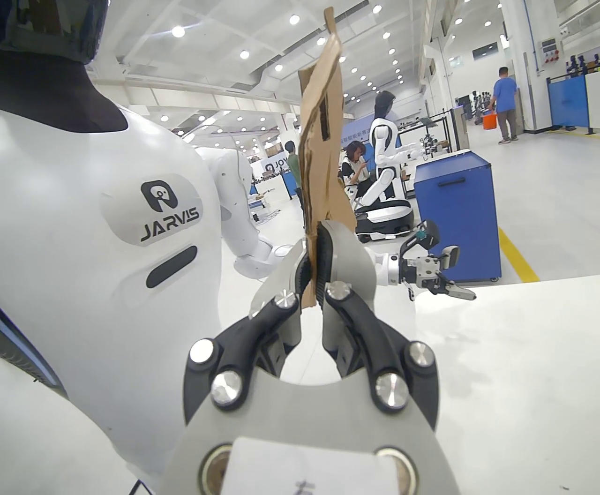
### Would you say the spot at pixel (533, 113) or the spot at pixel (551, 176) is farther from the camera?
the spot at pixel (533, 113)

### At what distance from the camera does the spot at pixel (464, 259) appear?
1.52 m

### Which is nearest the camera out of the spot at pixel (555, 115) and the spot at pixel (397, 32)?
the spot at pixel (555, 115)

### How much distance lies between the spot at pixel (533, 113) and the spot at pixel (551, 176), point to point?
2.71 m

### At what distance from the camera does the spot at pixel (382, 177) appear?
2.35 m

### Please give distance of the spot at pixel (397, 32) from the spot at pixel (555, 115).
3.96 m

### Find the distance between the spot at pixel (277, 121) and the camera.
6.12 m

